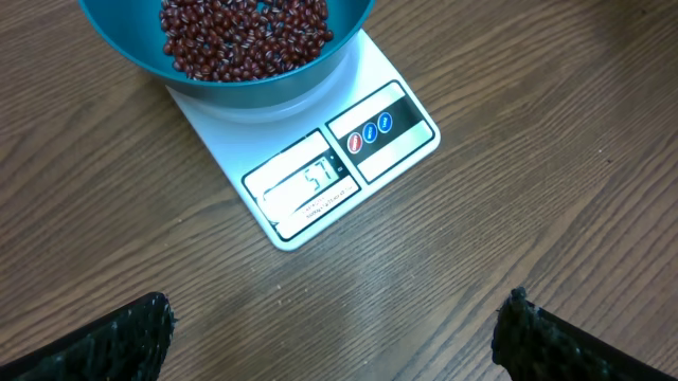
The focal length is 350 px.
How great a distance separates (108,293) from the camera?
23.6 centimetres

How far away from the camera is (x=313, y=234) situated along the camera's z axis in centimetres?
24.2

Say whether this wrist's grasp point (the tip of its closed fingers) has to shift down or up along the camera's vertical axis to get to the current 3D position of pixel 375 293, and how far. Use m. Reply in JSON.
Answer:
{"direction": "down", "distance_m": 0.041}

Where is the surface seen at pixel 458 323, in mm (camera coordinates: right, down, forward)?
(86, 96, 251)

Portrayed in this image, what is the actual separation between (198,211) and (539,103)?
0.295m

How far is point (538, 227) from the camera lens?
0.272m

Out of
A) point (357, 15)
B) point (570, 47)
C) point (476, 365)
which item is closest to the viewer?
point (357, 15)

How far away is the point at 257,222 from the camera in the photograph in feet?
0.835

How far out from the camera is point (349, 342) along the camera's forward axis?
24.2 cm

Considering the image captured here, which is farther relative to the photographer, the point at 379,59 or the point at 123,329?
the point at 379,59

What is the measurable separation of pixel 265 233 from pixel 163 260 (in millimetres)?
77

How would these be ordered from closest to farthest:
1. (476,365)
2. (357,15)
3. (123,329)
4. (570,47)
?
(123,329) < (357,15) < (476,365) < (570,47)

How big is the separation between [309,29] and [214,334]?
223mm

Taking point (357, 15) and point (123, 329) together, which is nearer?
point (123, 329)

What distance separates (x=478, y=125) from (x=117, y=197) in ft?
0.946

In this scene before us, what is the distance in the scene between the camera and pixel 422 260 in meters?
0.258

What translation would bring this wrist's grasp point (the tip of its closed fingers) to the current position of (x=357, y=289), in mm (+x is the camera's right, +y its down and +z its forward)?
(13, 37, 155)

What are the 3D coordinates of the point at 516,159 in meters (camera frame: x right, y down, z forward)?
(0.145, -0.027, 0.283)

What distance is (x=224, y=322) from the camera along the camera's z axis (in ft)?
0.782

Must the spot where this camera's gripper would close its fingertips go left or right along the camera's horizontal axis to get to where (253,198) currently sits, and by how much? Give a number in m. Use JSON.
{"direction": "left", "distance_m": 0.060}

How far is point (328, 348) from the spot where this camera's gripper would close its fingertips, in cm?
16.4

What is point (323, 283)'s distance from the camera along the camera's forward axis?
0.249 m

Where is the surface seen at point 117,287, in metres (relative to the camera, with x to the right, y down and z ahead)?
(-0.156, 0.067, 0.238)

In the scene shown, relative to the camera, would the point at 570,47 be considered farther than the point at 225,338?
Yes

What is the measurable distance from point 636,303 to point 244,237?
1.001ft

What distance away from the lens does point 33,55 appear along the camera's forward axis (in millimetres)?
272

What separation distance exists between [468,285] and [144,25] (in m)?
0.290
